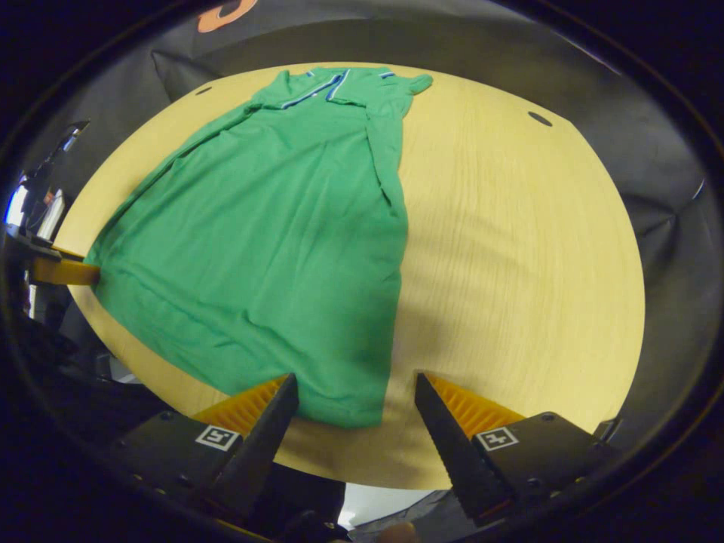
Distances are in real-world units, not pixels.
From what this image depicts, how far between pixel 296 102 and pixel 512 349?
1.345 feet

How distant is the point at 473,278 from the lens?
0.158m

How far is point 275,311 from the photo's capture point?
5.81 inches

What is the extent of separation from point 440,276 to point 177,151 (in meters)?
0.360

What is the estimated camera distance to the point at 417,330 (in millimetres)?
146

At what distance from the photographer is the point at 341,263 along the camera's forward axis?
0.529ft

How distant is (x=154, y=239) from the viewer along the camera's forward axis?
0.172 meters

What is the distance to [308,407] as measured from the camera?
12.4 cm

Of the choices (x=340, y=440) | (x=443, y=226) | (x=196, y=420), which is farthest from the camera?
(x=443, y=226)

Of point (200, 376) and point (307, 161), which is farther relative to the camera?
point (307, 161)

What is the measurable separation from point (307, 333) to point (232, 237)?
107 millimetres

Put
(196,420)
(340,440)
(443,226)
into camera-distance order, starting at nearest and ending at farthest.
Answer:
(196,420) → (340,440) → (443,226)

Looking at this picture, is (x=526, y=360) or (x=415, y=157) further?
(x=415, y=157)

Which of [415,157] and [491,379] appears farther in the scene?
[415,157]

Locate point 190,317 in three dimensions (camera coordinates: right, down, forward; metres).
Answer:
(-0.129, 0.039, 0.145)

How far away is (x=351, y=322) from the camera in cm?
14.6

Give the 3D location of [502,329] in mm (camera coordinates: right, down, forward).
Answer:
(99, 45, 144)

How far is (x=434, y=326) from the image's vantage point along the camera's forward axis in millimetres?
147

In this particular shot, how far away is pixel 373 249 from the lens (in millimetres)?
165

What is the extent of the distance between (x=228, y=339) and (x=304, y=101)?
0.354 meters

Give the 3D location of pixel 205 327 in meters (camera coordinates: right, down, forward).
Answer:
(-0.113, 0.045, 0.143)

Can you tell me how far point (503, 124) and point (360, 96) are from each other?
214 millimetres
